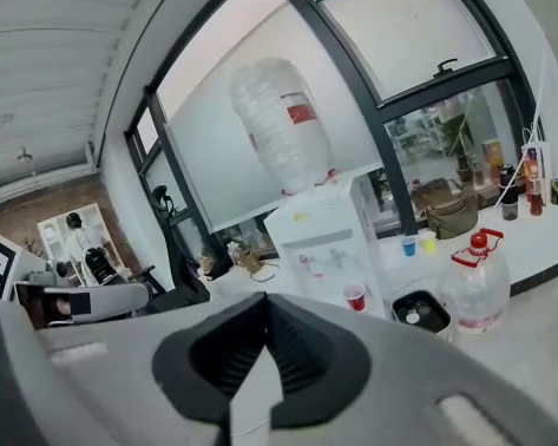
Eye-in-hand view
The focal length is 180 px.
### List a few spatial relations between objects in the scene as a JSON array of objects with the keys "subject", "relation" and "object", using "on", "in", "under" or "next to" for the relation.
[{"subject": "plastic-wrapped water bottle", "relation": "on", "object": "white water dispenser"}, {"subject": "blue cup", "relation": "next to", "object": "yellow cup"}, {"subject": "bag", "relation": "on", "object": "windowsill"}, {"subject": "large bottle with red cap", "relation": "next to", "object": "black-lined bin"}]

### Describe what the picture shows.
A wide-angle, tilted view past a gripper shows a bright room with large dark-framed windows, a white water dispenser topped by a plastic-wrapped bottle, another large water bottle with a red cap, and cups and other items along a windowsill.

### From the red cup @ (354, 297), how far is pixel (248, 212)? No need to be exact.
In the real scene, the red cup @ (354, 297) and pixel (248, 212) are separated by 4 feet, point to point.

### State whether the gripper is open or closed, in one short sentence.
The gripper looks closed or nearly closed.

